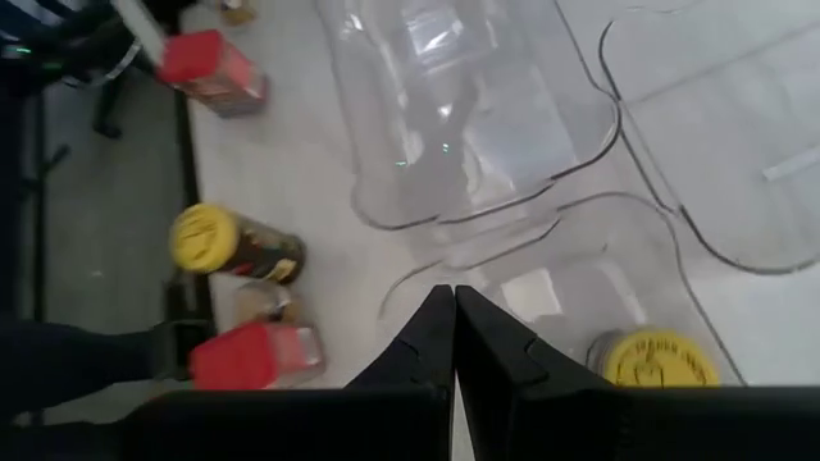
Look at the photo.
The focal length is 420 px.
Q1. If the camera photo were rotated 360 degrees, which side of the yellow lid located at (656,359) would the yellow-lidded jar located at (223,242) appear on: left or right?
A1. Left

Q2. If the yellow lid located at (656,359) were put where the yellow-lidded jar located at (223,242) is and the yellow-lidded jar located at (223,242) where the yellow lid located at (656,359) is, would the yellow-lidded jar located at (223,242) be moving toward the camera?
A2. Yes

Q3. With only leftward moves allowed in the camera's view, which of the yellow-lidded jar located at (223,242) or the yellow lid located at (656,359) should be moved to close the gap between them?
A3. The yellow lid

